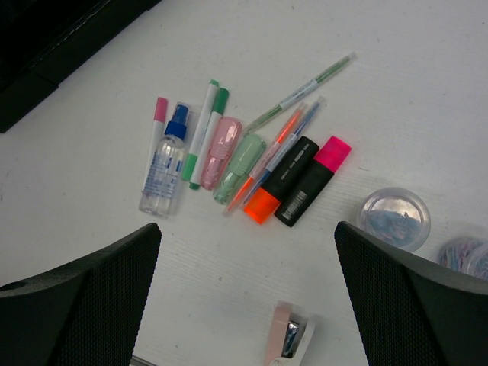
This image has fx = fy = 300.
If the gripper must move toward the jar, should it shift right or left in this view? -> right
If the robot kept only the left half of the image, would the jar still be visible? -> no
